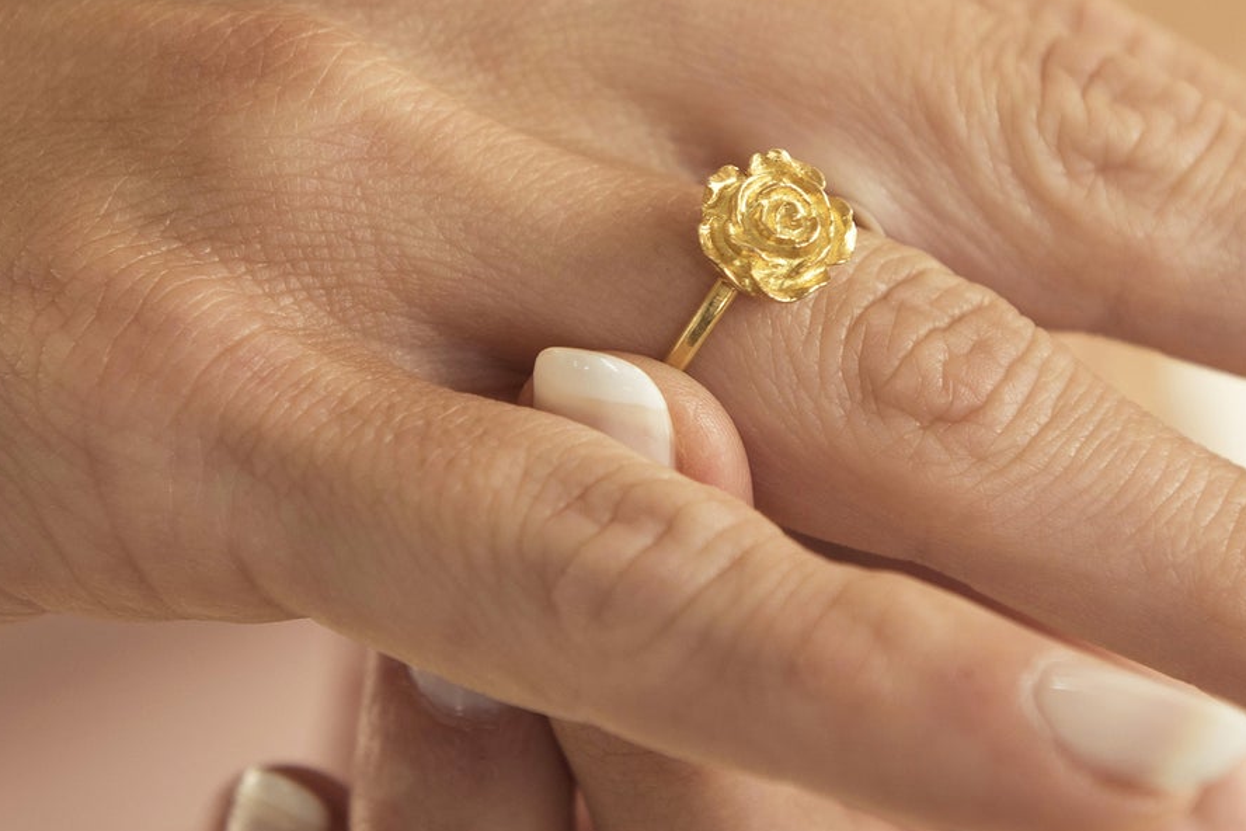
farther from camera: the point at (508, 667) or the point at (380, 18)?
The point at (380, 18).

How far away from the viewer does the gold ring at (766, 239) sit?
0.213 m.

Estimate the camera's range to the point at (442, 733).
0.224 m.

Quick one: depth of the point at (192, 399)?
0.203 m.

Not the pixel distance, the real one: how far is the gold ring at (766, 239) from the point at (508, 667)?
0.037 m.

Straight-line distance, the point at (442, 733) to the point at (192, 399)?
0.039 m.

